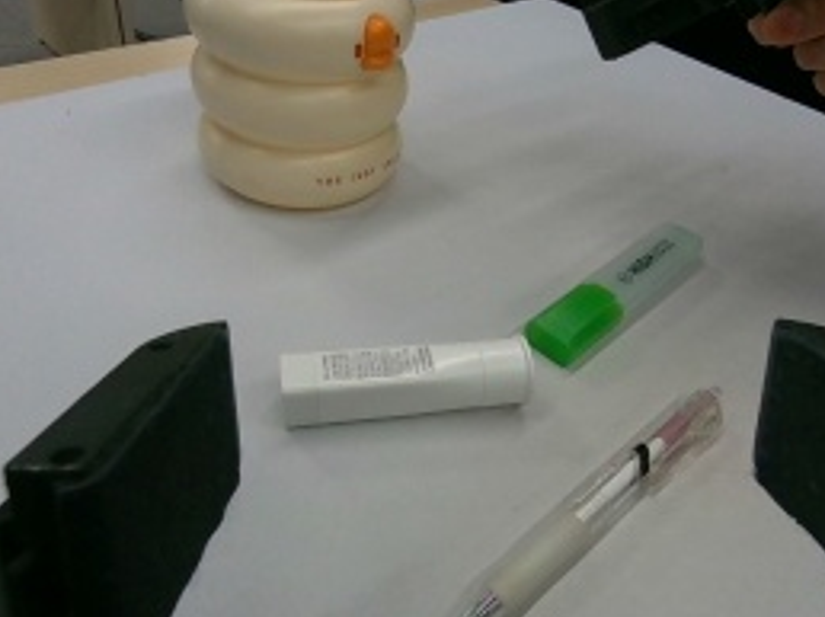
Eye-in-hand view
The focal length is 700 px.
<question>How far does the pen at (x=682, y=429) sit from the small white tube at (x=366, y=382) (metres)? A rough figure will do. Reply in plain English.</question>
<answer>The distance of the small white tube at (x=366, y=382) from the pen at (x=682, y=429) is about 0.12 m.</answer>
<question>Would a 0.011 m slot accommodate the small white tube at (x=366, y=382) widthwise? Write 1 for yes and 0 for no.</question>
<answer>0</answer>
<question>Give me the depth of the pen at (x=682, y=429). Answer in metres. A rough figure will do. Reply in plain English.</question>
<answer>From the lens, the pen at (x=682, y=429) is about 0.26 m away.</answer>
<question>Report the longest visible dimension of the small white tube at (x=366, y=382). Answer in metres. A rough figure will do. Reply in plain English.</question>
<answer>The length of the small white tube at (x=366, y=382) is about 0.09 m.</answer>
